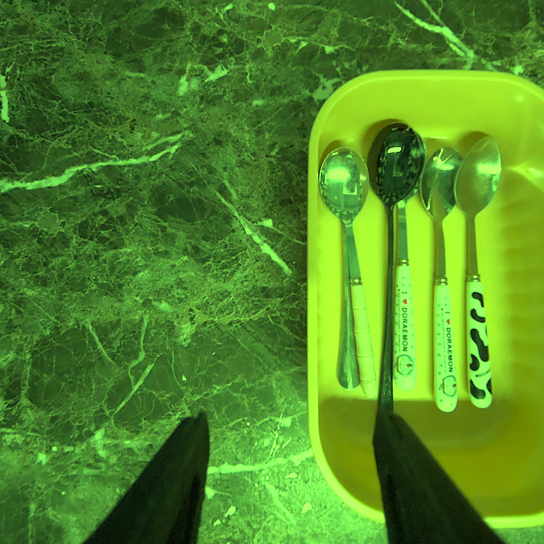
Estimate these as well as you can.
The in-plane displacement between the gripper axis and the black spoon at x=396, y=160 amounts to 8.0cm right and 2.3cm up.
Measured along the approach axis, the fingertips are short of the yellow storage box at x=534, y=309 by 12.4cm.
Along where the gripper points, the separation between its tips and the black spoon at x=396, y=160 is 18.1cm.
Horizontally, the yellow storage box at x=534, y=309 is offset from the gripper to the right.
